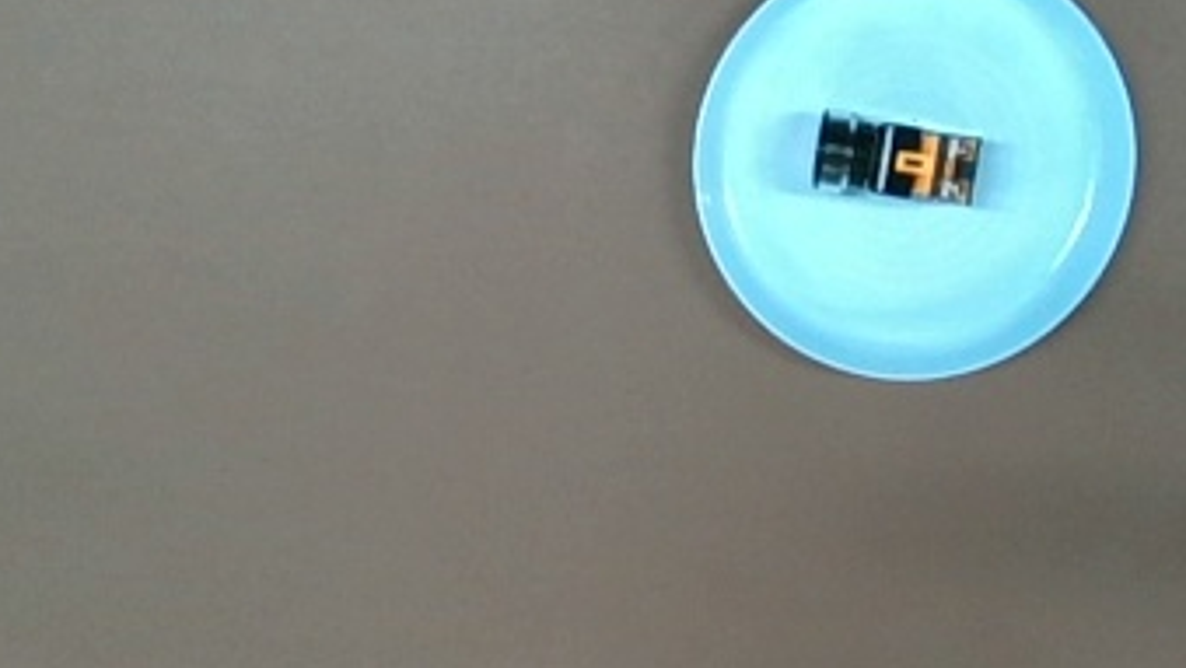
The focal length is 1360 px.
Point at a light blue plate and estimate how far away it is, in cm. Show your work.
Location: (928, 33)
Edge pixels: (758, 317), (1072, 3)
Size in the image = √((1072 − 758)² + (317 − 3)²) = 444 px
Real size ≈ 18.5 cm
Depth = focal length × real size / size in the image = 1360 × 18.5 / 444 = 56.7 cm
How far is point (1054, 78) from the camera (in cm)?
57.1
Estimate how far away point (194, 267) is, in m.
0.630
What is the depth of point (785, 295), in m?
0.598
